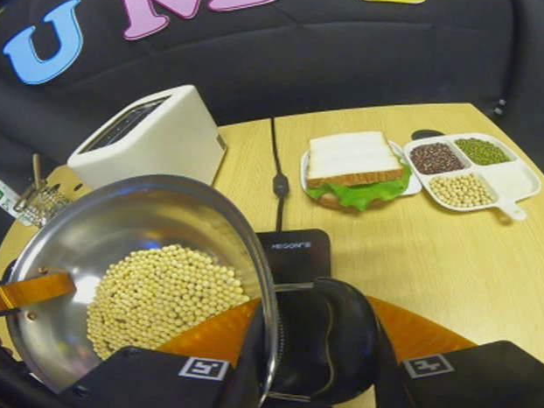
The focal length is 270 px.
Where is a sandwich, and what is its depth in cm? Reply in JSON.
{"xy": [359, 174], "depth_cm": 25.3}
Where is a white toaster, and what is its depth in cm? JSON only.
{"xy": [160, 139], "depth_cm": 22.8}
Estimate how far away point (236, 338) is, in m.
0.093
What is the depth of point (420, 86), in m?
0.491
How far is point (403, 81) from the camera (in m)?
0.484
